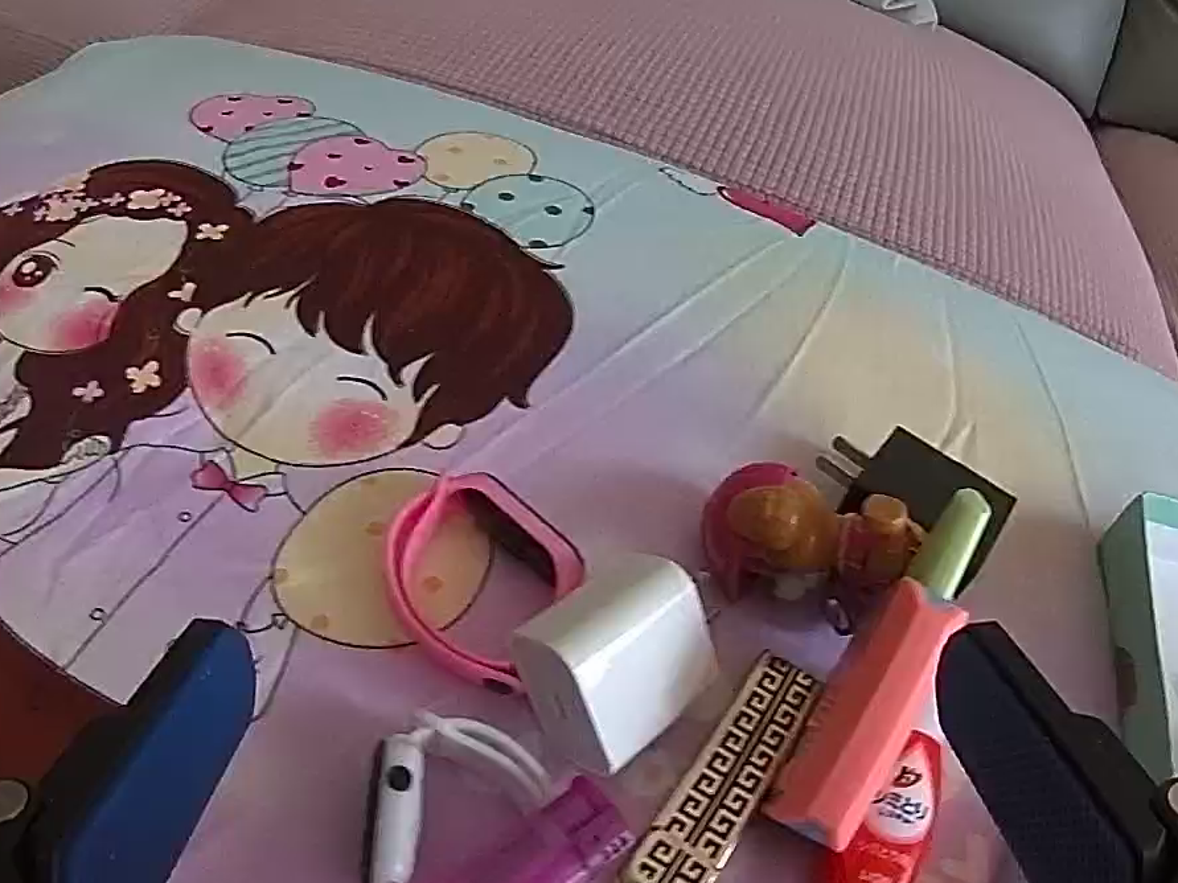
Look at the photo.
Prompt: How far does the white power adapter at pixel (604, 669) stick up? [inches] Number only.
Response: 1.4

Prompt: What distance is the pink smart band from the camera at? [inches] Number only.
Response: 9.0

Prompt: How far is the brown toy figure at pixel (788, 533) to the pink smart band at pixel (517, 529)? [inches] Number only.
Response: 3.0

